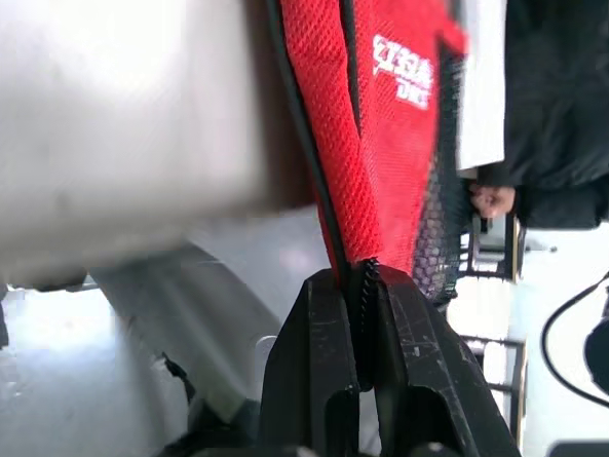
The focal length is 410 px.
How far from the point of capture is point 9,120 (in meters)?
0.065

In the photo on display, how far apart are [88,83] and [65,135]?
1.0 cm

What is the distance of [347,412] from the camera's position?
62 mm

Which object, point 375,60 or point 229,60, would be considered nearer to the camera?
point 229,60

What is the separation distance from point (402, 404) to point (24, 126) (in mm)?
76

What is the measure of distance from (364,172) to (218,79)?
4.2cm

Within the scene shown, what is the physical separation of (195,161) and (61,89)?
0.030 meters

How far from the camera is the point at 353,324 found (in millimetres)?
82

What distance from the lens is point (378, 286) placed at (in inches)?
3.27

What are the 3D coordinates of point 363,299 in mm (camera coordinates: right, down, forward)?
(12, 15, 82)

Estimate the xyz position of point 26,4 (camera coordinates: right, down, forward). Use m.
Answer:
(-0.043, -0.035, 0.063)

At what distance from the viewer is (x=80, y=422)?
0.821m

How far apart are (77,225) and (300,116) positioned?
0.160 feet

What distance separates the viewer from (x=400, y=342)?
0.223 feet

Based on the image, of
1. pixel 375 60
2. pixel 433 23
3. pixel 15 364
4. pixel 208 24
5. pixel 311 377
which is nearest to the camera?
pixel 311 377

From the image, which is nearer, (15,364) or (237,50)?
(237,50)

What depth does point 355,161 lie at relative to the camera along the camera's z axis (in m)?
0.081

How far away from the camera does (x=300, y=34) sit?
3.20 inches

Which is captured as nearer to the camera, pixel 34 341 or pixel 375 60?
pixel 375 60

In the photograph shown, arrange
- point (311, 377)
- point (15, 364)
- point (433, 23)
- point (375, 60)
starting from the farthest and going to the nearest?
point (15, 364) → point (433, 23) → point (375, 60) → point (311, 377)

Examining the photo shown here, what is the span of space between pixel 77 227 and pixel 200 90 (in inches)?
1.55

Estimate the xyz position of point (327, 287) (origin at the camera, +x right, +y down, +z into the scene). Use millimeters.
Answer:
(4, 12, 83)

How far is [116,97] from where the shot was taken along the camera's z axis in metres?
0.077
